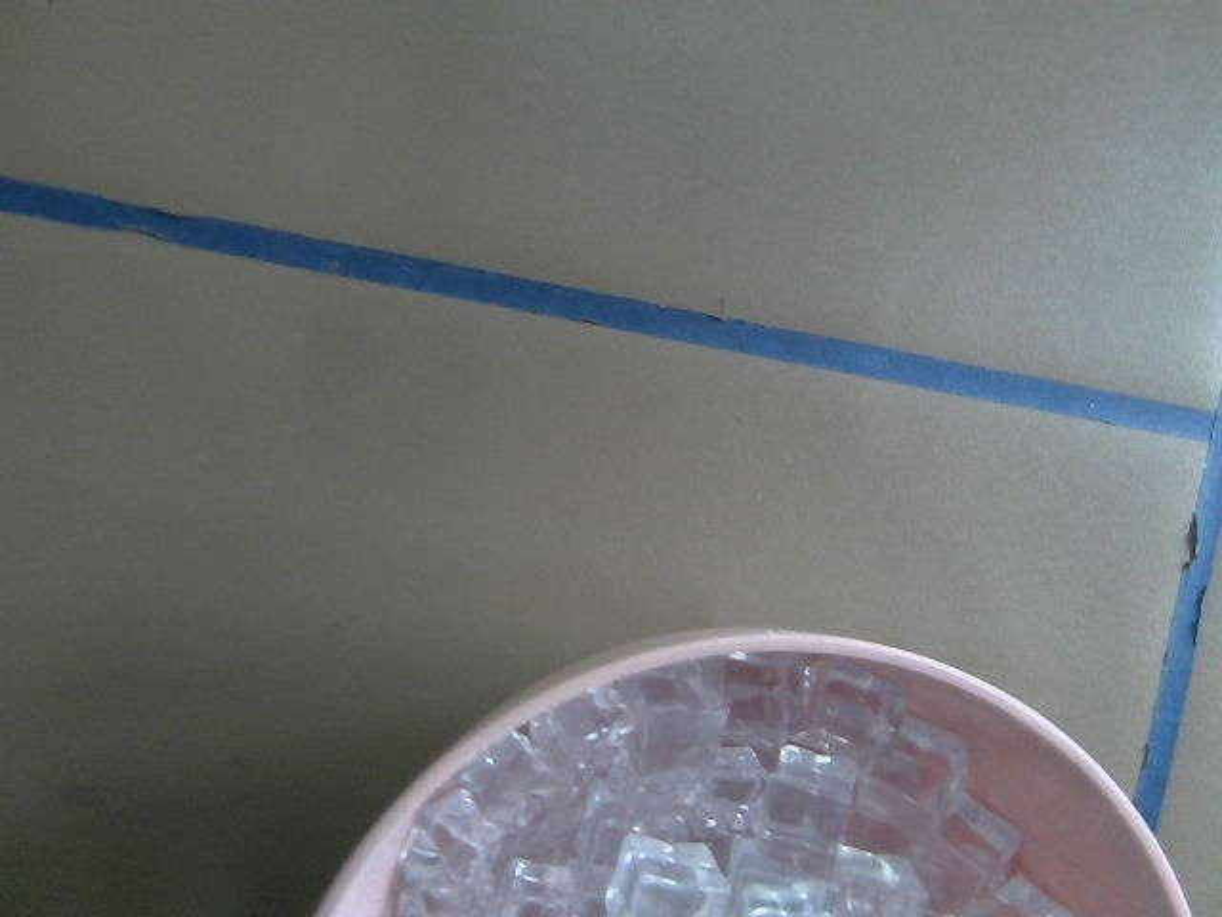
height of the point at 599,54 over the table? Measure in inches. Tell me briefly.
It's 0.0 in up.
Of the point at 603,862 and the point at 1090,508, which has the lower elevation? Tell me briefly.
The point at 1090,508 is lower.
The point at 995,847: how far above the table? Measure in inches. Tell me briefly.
It's 2.1 in up.
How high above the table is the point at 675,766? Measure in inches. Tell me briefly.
Its height is 2.1 in.
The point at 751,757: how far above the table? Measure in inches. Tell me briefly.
Its height is 2.0 in.
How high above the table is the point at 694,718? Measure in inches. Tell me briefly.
It's 2.1 in up.
